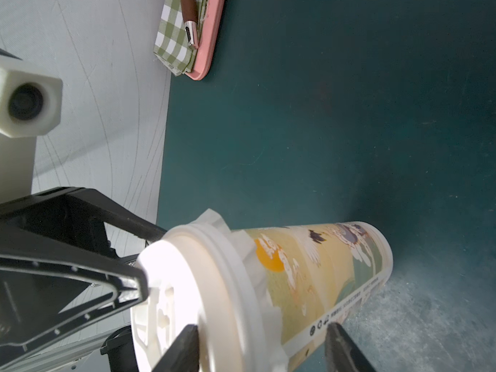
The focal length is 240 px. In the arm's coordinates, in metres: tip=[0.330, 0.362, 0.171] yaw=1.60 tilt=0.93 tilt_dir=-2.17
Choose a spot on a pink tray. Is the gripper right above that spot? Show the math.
Pink tray: pixel (210, 45)
Where the gripper would land: (256, 341)
Offset right in the picture ≈ -0.263 m
Offset up in the picture ≈ 0.293 m
Picture right, in the arm's axes = (cos(yaw), sin(yaw)) = (cos(1.60), sin(1.60)) = (-0.029, 1.000)
Picture up, in the arm's axes = (-sin(yaw), cos(yaw)) = (-1.000, -0.029)
Move = offset right × picture right + offset up × picture up = -0.263 × (-0.029, 1.000) + 0.293 × (-1.000, -0.029) = (-0.285, -0.271) m
Goal = tip + move = (0.330, 0.362) + (-0.285, -0.271) = (0.045, 0.091) m
Length of the move = √((-0.285)² + (-0.271)²) = 0.393 m
Lined up (within 0.02 m)? 0.393 ≥ 0.02, so no
